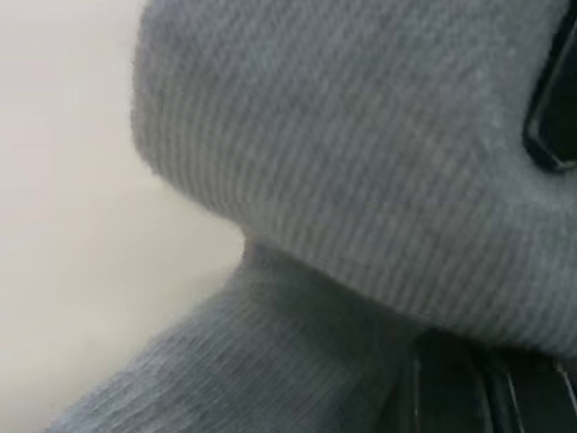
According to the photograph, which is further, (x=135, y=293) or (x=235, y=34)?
(x=135, y=293)

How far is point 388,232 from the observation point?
2.64 inches

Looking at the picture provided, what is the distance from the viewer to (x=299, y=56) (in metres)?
0.066

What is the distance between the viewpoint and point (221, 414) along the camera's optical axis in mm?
90

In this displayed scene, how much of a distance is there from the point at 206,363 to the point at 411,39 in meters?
0.053

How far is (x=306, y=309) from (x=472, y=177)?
0.041m

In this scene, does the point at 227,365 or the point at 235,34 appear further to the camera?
the point at 227,365

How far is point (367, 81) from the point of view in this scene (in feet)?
0.213

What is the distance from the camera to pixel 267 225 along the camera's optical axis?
0.072 meters

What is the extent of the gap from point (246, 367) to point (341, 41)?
0.160ft

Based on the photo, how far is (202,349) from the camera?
0.316 ft

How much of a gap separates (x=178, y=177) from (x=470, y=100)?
0.032m

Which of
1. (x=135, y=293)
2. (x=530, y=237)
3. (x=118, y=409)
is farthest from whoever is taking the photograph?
(x=135, y=293)

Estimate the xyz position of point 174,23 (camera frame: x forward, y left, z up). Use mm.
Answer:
(70, 11, 18)

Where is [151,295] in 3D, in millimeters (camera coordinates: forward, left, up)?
(123, 23, -14)

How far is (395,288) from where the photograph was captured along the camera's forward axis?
6.9cm

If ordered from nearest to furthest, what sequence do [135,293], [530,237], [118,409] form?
[530,237] < [118,409] < [135,293]

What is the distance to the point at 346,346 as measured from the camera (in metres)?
0.095

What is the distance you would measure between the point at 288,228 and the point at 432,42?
23 mm

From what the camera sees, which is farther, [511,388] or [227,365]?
[227,365]

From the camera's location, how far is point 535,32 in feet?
0.208

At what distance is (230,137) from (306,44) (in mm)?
12

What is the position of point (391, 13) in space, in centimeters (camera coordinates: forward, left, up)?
(6.4, -0.9, 1.8)
